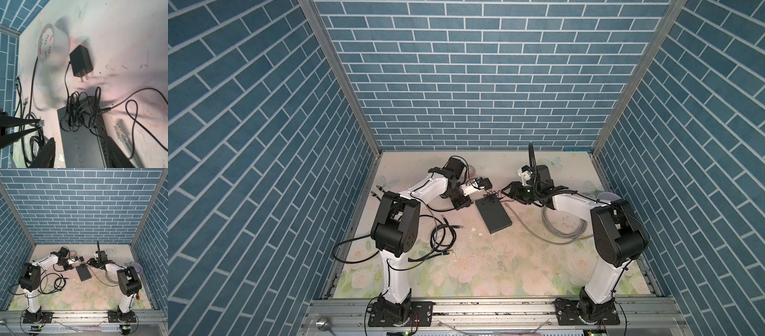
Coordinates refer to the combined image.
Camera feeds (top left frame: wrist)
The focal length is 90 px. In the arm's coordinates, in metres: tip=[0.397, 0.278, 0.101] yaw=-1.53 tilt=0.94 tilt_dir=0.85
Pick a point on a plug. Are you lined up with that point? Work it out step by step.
Plug: pixel (41, 123)
Going straight down, the gripper lands at: (113, 126)
Offset right in the image ≈ -0.146 m
Offset up in the image ≈ -0.010 m (as if seen from straight overhead; perspective puts the point's pixel above the landing spot)
Image right, in the arm's axes = (cos(yaw), sin(yaw)) = (cos(-1.53), sin(-1.53)) = (0.041, -0.999)
Image up, in the arm's axes = (-sin(yaw), cos(yaw)) = (0.999, 0.041)
Move = offset right · image right + offset up · image up = -0.146 · (0.041, -0.999) + (-0.010) · (0.999, 0.041) = (-0.016, 0.145) m
New position = tip + move = (0.397, 0.278) + (-0.016, 0.145) = (0.381, 0.423) m
Length of the move = √((-0.016)² + 0.145²) = 0.146 m
Lined up (within 0.02 m)? 0.146 ≥ 0.02, so no
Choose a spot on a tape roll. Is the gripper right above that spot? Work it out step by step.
Tape roll: pixel (53, 47)
Going straight down, the gripper lands at: (113, 126)
Offset right in the image ≈ -0.112 m
Offset up in the image ≈ 0.149 m
Image right, in the arm's axes = (cos(yaw), sin(yaw)) = (cos(-1.53), sin(-1.53)) = (0.041, -0.999)
Image up, in the arm's axes = (-sin(yaw), cos(yaw)) = (0.999, 0.041)
Move = offset right · image right + offset up · image up = -0.112 · (0.041, -0.999) + 0.149 · (0.999, 0.041) = (0.144, 0.118) m
New position = tip + move = (0.397, 0.278) + (0.144, 0.118) = (0.541, 0.396) m
Length of the move = √(0.144² + 0.118²) = 0.186 m
Lined up (within 0.02 m)? 0.186 ≥ 0.02, so no
